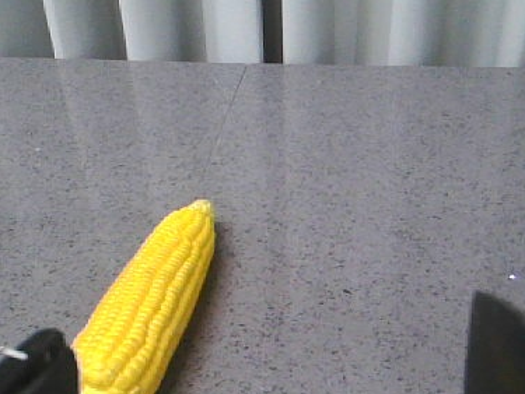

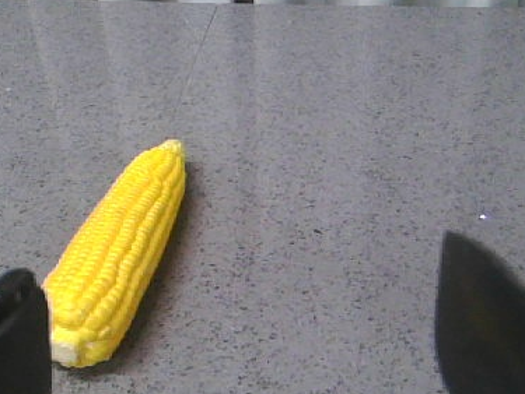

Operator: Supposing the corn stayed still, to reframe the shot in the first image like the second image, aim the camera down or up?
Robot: down
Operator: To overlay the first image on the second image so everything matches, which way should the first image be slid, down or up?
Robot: up
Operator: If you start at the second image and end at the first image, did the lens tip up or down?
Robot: up
